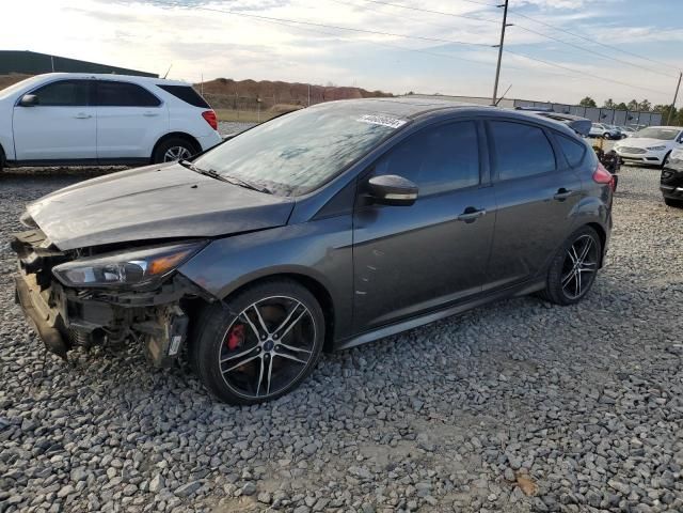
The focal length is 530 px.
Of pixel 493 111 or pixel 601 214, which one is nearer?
pixel 493 111

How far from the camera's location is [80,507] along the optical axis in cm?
226

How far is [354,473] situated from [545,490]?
910mm

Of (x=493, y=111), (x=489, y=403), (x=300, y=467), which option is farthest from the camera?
(x=493, y=111)

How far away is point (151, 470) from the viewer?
249 centimetres

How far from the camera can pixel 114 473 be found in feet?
8.05

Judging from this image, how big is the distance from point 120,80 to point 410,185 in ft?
25.2

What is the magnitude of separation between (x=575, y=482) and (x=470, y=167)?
208 centimetres

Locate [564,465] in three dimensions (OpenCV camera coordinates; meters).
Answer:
(1.13, 1.06, 2.71)

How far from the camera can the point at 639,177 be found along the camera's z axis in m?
15.8

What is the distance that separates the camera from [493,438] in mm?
2883

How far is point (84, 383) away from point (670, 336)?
14.2 feet

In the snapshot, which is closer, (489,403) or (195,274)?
(195,274)

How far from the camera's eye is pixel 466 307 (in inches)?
152

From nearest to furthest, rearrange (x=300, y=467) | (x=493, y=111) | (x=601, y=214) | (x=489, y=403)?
(x=300, y=467)
(x=489, y=403)
(x=493, y=111)
(x=601, y=214)

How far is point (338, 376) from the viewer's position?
339cm

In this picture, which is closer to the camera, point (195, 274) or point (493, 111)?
point (195, 274)

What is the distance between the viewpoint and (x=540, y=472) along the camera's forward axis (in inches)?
104

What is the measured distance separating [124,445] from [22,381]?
0.91 m

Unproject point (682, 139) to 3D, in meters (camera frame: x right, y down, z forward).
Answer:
(11.99, -4.11, 18.78)

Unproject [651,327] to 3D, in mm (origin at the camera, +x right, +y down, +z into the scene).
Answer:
(2601, 595, 4480)

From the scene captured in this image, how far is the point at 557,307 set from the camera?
4730 millimetres

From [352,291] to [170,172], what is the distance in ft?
5.54
